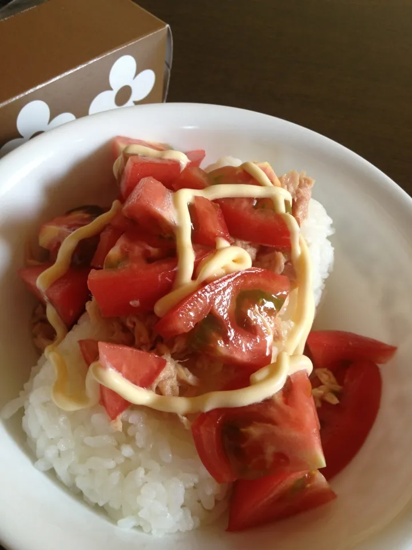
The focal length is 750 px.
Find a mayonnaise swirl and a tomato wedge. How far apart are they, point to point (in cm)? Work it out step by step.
Mayonnaise swirl: pixel (183, 289), depth ≈ 27.3 cm
Tomato wedge: pixel (261, 435), depth ≈ 26.4 cm
Gap across the image ≈ 5.8 cm
Depth gap = 27.3 - 26.4 = 0.9 cm
Distance = sqrt(gap across the image^2 + depth gap^2) = sqrt(5.8^2 + 0.9^2) = 5.9 cm
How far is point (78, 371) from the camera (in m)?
0.287
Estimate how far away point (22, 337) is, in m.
0.312
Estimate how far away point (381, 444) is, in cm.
28.3
